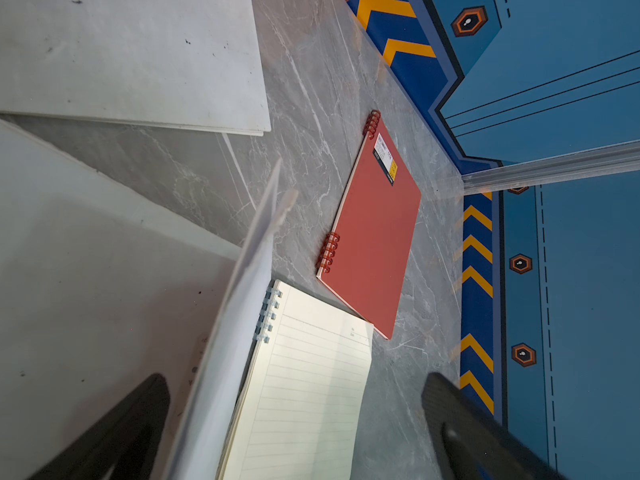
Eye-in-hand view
1. A scanner reads this picture one horizontal line at a time, beginning with the bottom line. Which of the lined page or the red notebook does it reach first?
the lined page
2. When packing items in order from the camera's right side to its left side, would the gripper be packed after the red notebook?
yes
3. Rotating the picture 90 degrees counterclockwise, which would sit farther left, the red notebook or the lined page?
the red notebook
